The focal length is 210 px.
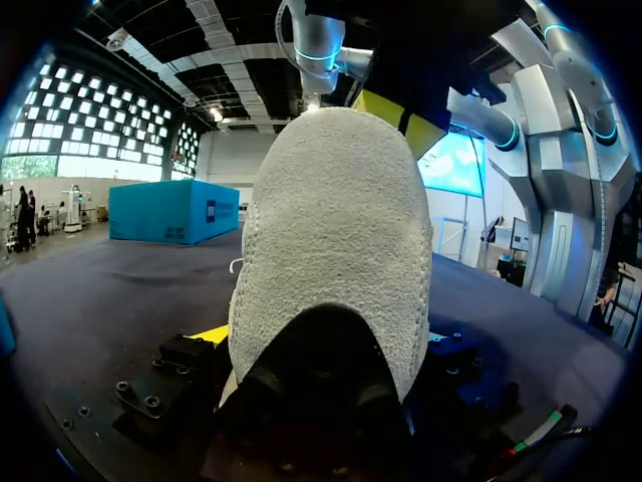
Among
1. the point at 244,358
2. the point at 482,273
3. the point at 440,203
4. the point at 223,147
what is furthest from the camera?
the point at 223,147

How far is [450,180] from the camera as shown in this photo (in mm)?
1719

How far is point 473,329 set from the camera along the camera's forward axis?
15.2 cm

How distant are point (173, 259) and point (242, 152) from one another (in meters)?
6.748

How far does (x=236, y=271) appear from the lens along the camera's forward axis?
0.909 ft

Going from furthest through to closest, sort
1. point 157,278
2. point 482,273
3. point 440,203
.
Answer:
point 440,203 → point 482,273 → point 157,278

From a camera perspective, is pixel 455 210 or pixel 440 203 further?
pixel 440 203

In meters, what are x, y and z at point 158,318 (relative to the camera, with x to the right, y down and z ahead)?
(-0.131, 0.060, 0.130)

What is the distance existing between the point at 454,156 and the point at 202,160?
22.429 feet

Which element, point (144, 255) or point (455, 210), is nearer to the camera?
point (144, 255)

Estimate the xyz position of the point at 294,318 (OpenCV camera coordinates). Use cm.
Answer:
(-0.6, 1.9, 5.3)

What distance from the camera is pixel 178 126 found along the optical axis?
4524mm

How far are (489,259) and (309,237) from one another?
126.71 inches

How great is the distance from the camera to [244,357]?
55 mm

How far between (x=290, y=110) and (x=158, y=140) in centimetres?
405.5

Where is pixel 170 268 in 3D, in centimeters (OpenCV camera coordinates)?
(-20.9, 3.2, 24.4)

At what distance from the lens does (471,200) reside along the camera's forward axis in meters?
2.688

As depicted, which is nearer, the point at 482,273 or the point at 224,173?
the point at 482,273

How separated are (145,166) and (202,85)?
102.37 inches

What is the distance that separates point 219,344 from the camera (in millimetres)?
70

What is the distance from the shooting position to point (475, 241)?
2.636m

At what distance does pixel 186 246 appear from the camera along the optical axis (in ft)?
1.229

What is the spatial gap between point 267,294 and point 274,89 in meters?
5.955
